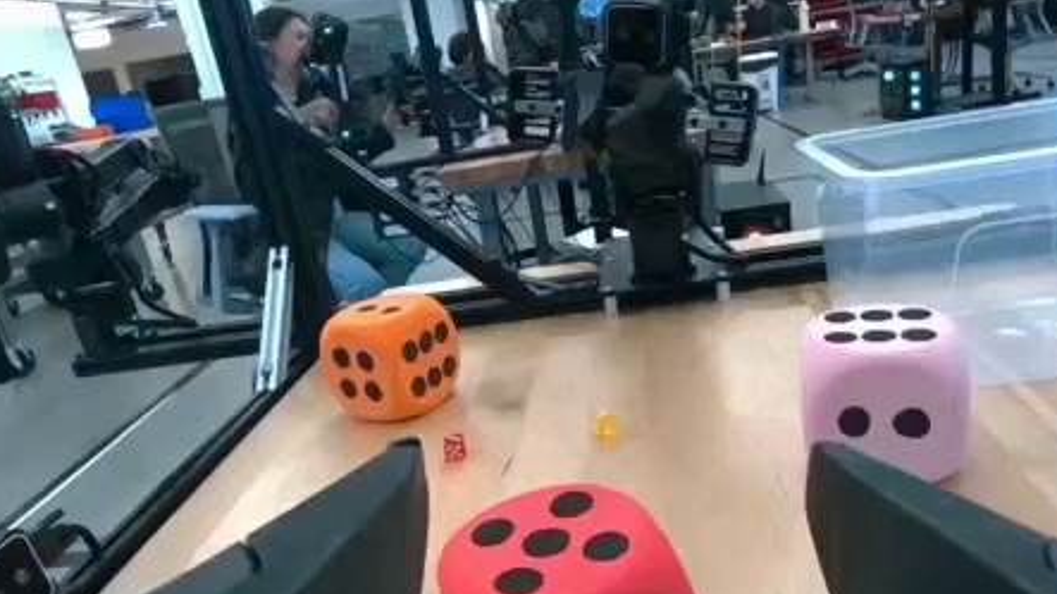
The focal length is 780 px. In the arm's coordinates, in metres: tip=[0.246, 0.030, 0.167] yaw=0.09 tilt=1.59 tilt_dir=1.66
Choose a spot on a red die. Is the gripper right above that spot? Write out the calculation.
Red die: at (561, 576)
Going straight down, the gripper lands: below the picture
Error right in the picture ≈ -0.027 m
Error up in the picture ≈ 0.124 m
Picture right, in the arm's axes = (cos(yaw), sin(yaw)) = (cos(0.09), sin(0.09)) = (0.996, 0.090)
Picture up, in the arm's axes = (-sin(yaw), cos(yaw)) = (-0.090, 0.996)
Move = error right × picture right + error up × picture up = -0.027 × (0.996, 0.090) + 0.124 × (-0.090, 0.996) = (-0.038, 0.121) m
Target = tip + move = (0.246, 0.030) + (-0.038, 0.121) = (0.208, 0.151) m
Distance to move = √((-0.038)² + 0.121²) = 0.127 m
Lined up (within 0.02 m)? 0.127 ≥ 0.02, so no
